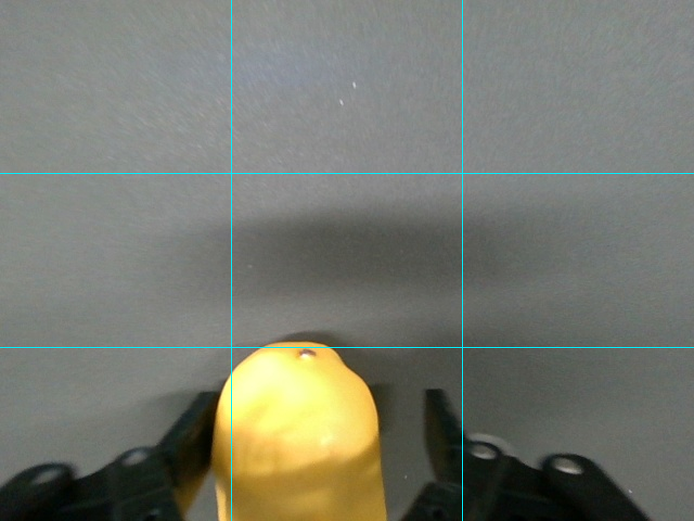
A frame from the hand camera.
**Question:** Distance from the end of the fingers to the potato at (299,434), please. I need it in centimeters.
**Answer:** Roughly 4.5 centimetres

